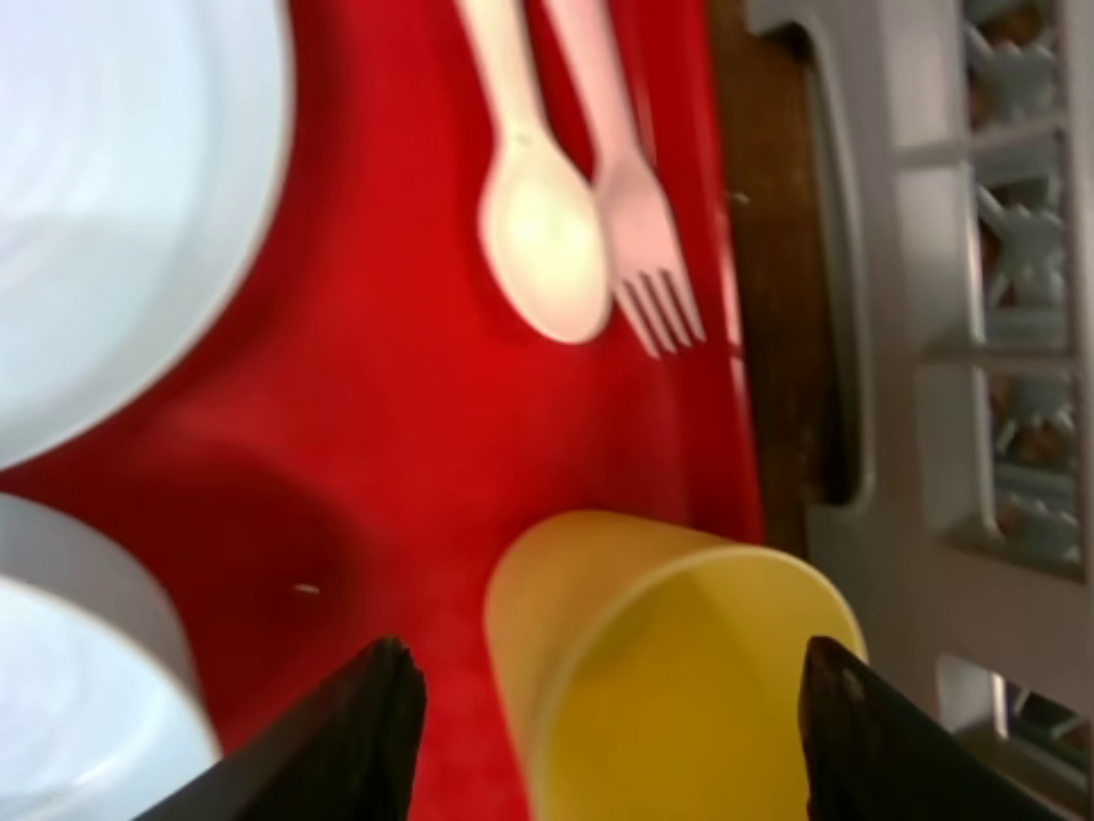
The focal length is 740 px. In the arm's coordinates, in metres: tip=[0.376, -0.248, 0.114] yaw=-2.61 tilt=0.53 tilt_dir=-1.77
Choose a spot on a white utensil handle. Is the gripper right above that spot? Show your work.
White utensil handle: pixel (497, 55)
Going straight down, the gripper lands at: (452, 501)
Gap right in the image ≈ 0.010 m
Gap up in the image ≈ 0.117 m
Image right, in the arm's axes = (cos(yaw), sin(yaw)) = (cos(-2.61), sin(-2.61)) = (-0.862, -0.507)
Image up, in the arm's axes = (-sin(yaw), cos(yaw)) = (0.507, -0.862)
Move = gap right × image right + gap up × image up = 0.010 × (-0.862, -0.507) + 0.117 × (0.507, -0.862) = (0.051, -0.106) m
New position = tip + move = (0.376, -0.248) + (0.051, -0.106) = (0.427, -0.354) m
Distance to move = √(0.051² + (-0.106)²) = 0.118 m
Lined up (within 0.02 m)? 0.118 ≥ 0.02, so no
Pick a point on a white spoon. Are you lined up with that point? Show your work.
White spoon: pixel (543, 238)
Going straight down, the gripper lands at: (452, 501)
Gap right in the image ≈ 0.023 m
Gap up in the image ≈ 0.072 m
Image right, in the arm's axes = (cos(yaw), sin(yaw)) = (cos(-2.61), sin(-2.61)) = (-0.862, -0.507)
Image up, in the arm's axes = (-sin(yaw), cos(yaw)) = (0.507, -0.862)
Move = gap right × image right + gap up × image up = 0.023 × (-0.862, -0.507) + 0.072 × (0.507, -0.862) = (0.017, -0.074) m
New position = tip + move = (0.376, -0.248) + (0.017, -0.074) = (0.393, -0.322) m
Distance to move = √(0.017² + (-0.074)²) = 0.076 m
Lined up (within 0.02 m)? 0.076 ≥ 0.02, so no
